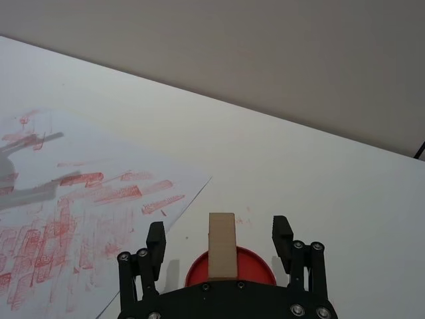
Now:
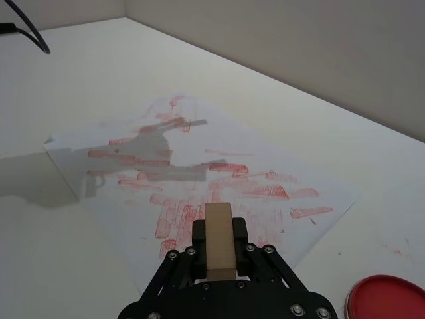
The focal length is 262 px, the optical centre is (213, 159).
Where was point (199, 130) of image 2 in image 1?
[53, 145]
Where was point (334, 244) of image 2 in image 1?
[182, 229]
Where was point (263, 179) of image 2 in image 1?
[118, 182]
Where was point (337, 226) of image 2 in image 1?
[187, 211]
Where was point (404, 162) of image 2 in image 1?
[253, 136]
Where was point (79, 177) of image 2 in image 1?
out of view
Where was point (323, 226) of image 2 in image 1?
[173, 215]
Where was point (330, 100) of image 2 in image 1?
[194, 90]
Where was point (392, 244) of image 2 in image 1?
[235, 215]
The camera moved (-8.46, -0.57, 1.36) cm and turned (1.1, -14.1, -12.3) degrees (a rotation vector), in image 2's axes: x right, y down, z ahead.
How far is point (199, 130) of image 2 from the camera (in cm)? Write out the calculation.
Match in image 1: (53, 145)
Lens distortion: small
With the camera's turn undone = (53, 145) rotated by (-1.1, 14.1, 12.3) degrees = (136, 127)
Parallax in x = 136 − 199 = -63 px
Pixels from centre = 136 − 213 = -77 px
Depth = (focal length × move right − pixels from centre × move ahead) ÷ parallax = (262 × (-8.46) − (-77) × 1.36) ÷ (-63) = (-2216.52 − (-104.72)) ÷ (-63) = -2111.8 ÷ (-63) = 33.5 cm
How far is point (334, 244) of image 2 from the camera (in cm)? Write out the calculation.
Match in image 1: (182, 229)
Lens distortion: small
With the camera's turn undone = (182, 229) rotated by (-1.1, 14.1, 12.3) degrees = (231, 233)
Parallax in x = 231 − 334 = -103 px
Pixels from centre = 231 − 213 = 18 px
Depth = (focal length × move right − pixels from centre × move ahead) ÷ parallax = (262 × (-8.46) − 18 × 1.36) ÷ (-103) = (-2216.52 − 24.48) ÷ (-103) = -2241 ÷ (-103) = 21.8 cm
